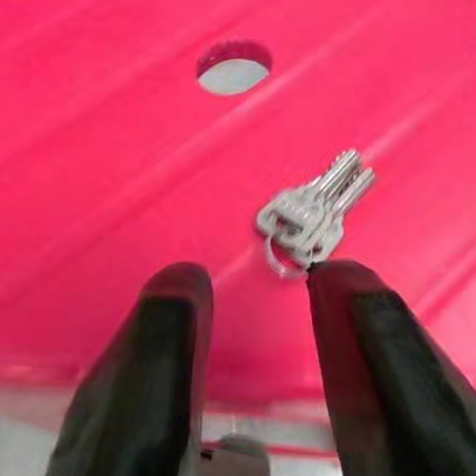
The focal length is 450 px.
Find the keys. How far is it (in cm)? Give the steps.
Pixel: (312, 212)
Endpoints: (265, 249), (373, 181)
Span in pixels = √((373 - 265)² + (249 - 181)²) = 128 px
Physical span ≈ 4.7 cm
Distance from the camera = focal length · physical span / span in pixels = 450 · 4.7 / 128 = 16.5 cm
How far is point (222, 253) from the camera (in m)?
0.16
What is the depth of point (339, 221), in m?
0.16
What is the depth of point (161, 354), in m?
0.06
